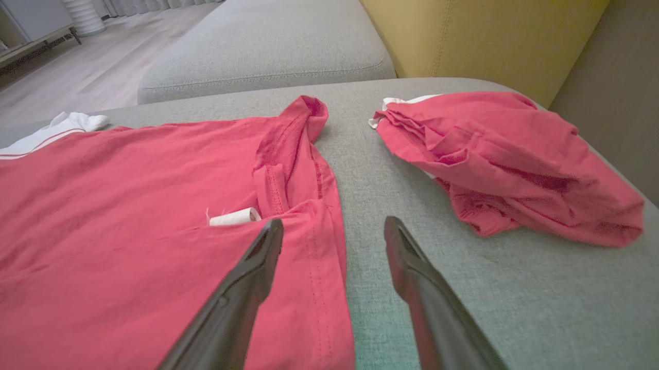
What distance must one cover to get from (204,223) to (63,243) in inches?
4.15

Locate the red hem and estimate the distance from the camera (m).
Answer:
(319, 257), 0.149 m

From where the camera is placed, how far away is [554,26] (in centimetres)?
40.4

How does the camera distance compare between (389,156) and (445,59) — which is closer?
(389,156)

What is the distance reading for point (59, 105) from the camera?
1.29 m

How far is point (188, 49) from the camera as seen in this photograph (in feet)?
1.79

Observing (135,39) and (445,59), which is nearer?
(445,59)

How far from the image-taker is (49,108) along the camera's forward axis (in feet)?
4.17

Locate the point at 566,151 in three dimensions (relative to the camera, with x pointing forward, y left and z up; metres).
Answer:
(0.188, -0.181, 0.041)

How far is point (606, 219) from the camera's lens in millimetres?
155

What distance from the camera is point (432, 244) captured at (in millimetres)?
170

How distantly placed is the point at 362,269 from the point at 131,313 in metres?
0.14

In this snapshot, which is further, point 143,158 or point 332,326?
point 143,158

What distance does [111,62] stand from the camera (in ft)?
5.48

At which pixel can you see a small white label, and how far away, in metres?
(234, 216), 0.164 metres

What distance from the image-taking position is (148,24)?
236.5 cm

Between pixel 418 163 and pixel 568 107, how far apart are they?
1.830 ft

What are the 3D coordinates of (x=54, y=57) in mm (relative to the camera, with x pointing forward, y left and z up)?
(1959, 2294, 1236)

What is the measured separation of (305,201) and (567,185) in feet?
0.54
